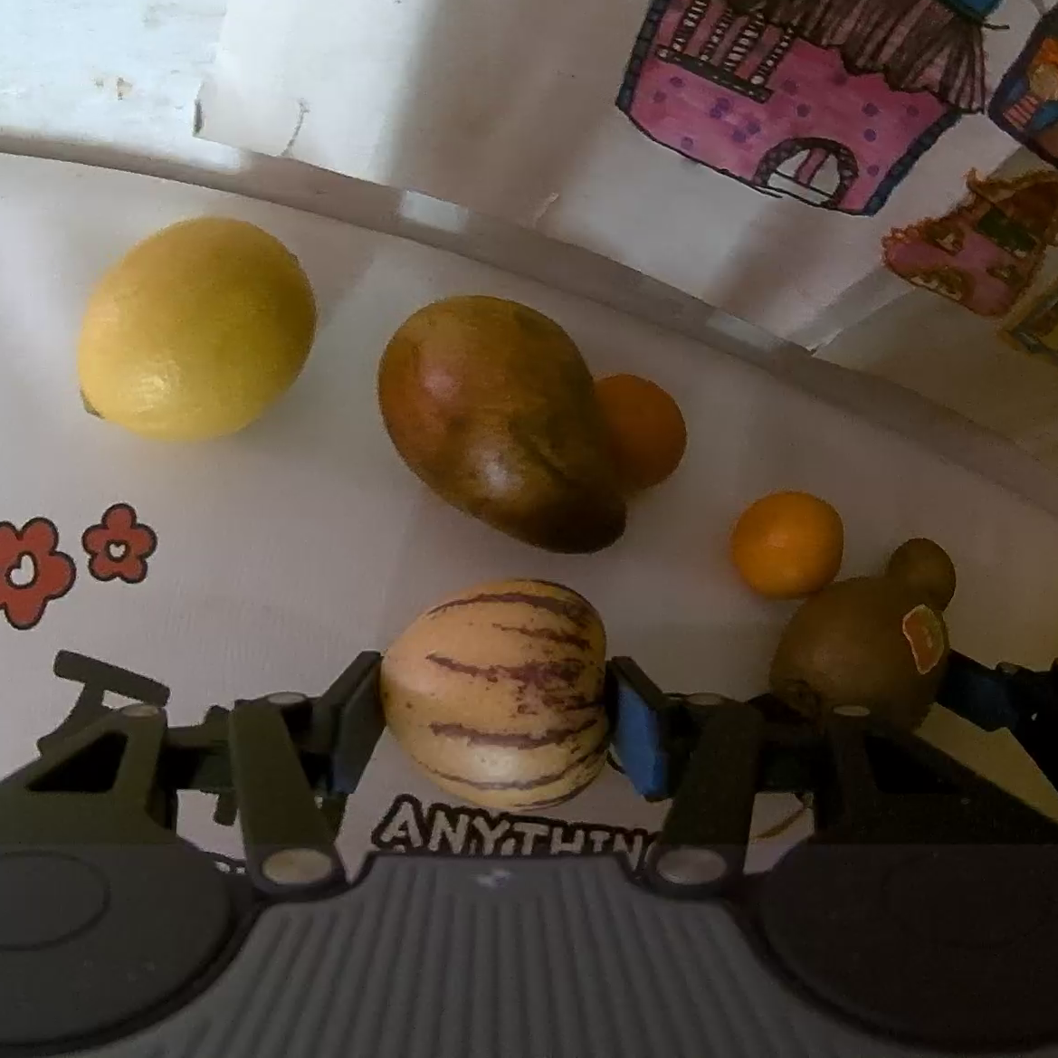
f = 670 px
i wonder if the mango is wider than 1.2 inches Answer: yes
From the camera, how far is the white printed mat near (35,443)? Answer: about 6.3 inches
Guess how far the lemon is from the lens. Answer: about 5.3 inches
